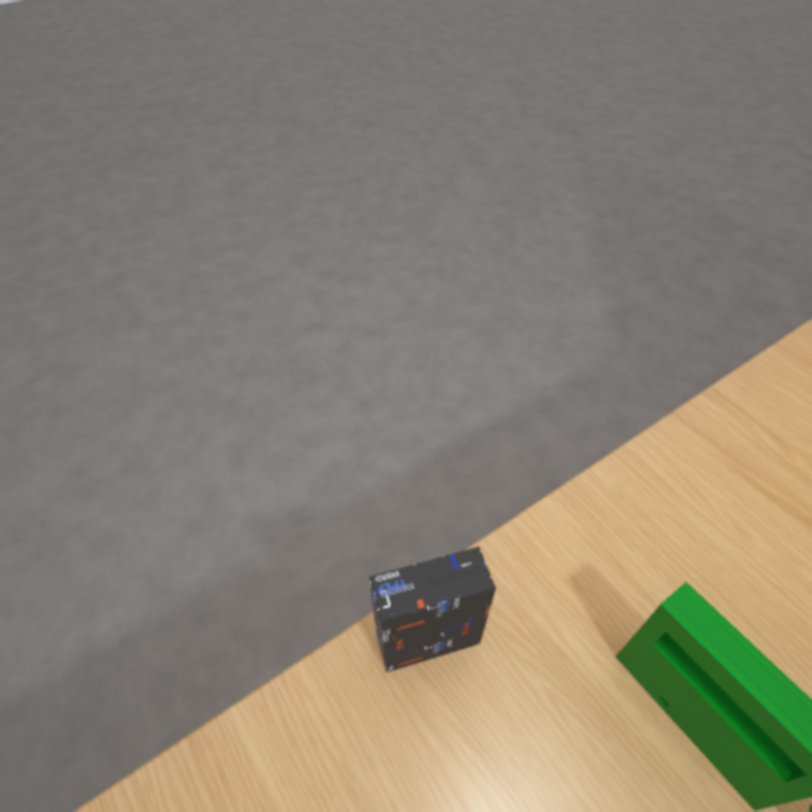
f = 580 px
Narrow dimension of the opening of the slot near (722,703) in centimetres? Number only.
2.1
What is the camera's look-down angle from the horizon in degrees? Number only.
50
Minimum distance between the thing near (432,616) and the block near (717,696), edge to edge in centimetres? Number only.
8.3
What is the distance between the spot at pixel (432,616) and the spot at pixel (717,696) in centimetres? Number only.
15.2
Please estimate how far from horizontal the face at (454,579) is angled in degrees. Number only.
0
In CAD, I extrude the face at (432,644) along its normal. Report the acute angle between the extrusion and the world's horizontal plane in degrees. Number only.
0
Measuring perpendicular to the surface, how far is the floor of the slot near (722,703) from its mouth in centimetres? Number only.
0.6
